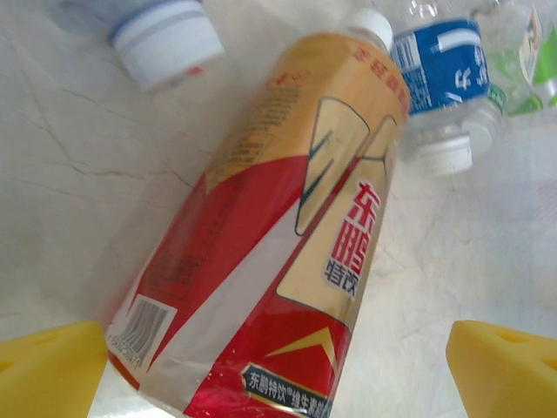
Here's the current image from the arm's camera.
Relative to the gripper's fingertips, the white cap located at (163, 43) is positioned 1.3 in to the left, 2.9 in up and 1.7 in forward.
